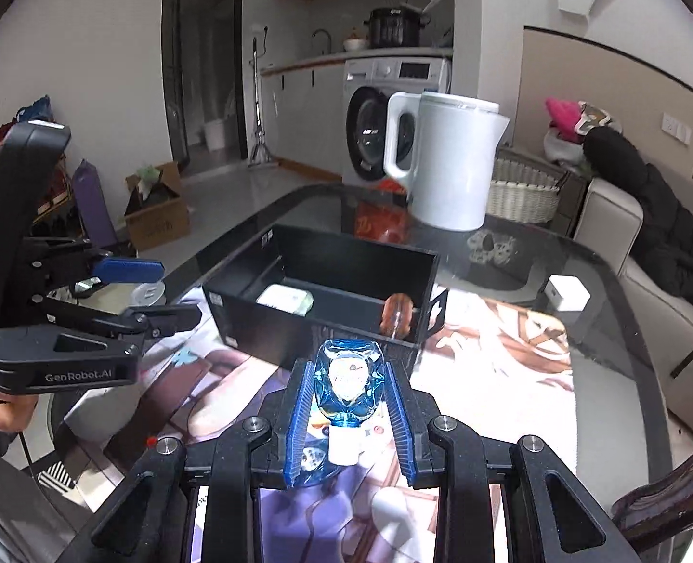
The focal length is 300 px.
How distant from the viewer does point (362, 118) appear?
1.332 m

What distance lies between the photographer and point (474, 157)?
40.1 cm

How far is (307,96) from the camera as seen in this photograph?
1.727 metres

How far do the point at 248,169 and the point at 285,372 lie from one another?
8.001ft

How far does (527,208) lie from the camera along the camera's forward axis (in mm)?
823

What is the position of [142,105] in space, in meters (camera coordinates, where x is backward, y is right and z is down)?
(-1.130, -1.129, -1.000)

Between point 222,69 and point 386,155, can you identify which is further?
point 222,69

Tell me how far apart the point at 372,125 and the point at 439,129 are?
1.097 meters

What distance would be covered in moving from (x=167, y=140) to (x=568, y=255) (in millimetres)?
1867

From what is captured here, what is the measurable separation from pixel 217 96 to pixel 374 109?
10.059ft

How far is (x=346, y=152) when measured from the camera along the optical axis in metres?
1.528

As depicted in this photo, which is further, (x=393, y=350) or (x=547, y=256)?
(x=547, y=256)

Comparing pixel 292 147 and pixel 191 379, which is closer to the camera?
pixel 191 379

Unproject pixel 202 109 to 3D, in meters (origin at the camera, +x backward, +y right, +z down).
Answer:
(-3.224, -1.979, -2.408)

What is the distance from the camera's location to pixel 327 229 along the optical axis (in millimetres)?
468

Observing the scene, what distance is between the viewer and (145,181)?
3.864ft

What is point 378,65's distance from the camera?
1119 mm

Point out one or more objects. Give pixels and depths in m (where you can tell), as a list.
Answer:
- black box (248, 299)
- small blue bottle (348, 381): 0.115 m
- glass table (613, 308)
